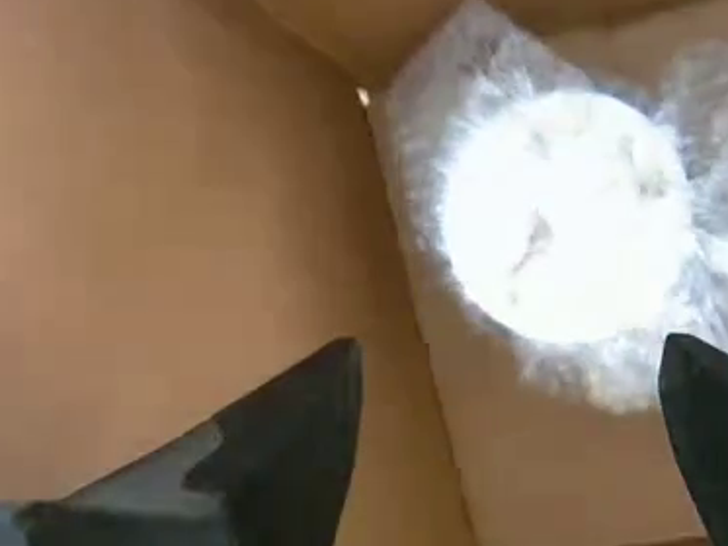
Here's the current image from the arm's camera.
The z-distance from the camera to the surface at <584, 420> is 12.2 in.
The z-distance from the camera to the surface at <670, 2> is 11.3 in.
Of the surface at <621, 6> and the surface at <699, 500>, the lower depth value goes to the surface at <699, 500>.
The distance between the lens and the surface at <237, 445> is 2.7 in.
